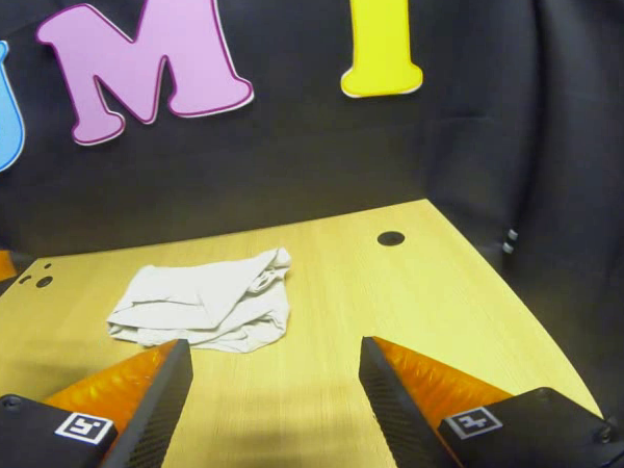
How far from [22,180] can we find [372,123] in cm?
78.1

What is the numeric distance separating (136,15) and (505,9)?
67.5 cm

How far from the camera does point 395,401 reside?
103mm

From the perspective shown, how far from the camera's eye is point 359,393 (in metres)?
0.370

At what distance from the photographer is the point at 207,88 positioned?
489 millimetres

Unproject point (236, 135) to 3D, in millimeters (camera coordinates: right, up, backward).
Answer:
(-134, 201, -568)

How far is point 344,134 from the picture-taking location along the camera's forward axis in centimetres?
59.6

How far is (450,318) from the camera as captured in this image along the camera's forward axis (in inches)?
17.69

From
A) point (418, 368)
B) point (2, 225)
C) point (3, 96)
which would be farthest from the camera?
point (2, 225)

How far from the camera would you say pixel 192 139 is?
1.833ft

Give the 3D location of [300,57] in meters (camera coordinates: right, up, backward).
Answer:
(-0.012, 0.324, -0.475)

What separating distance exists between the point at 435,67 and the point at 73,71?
2.156ft

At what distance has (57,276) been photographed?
668 mm

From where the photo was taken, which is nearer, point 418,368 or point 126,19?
point 418,368

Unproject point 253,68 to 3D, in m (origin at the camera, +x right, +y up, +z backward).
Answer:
(-0.090, 0.306, -0.477)

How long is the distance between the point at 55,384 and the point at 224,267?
16.27 inches

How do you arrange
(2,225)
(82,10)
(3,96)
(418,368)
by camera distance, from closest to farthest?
(418,368) < (82,10) < (3,96) < (2,225)

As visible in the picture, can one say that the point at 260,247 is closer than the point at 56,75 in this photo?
No

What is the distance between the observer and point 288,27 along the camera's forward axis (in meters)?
0.435

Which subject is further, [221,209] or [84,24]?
[221,209]

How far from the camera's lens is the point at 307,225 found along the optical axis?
747 mm

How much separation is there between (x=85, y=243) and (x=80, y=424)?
2.689 feet

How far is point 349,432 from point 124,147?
64.2 cm
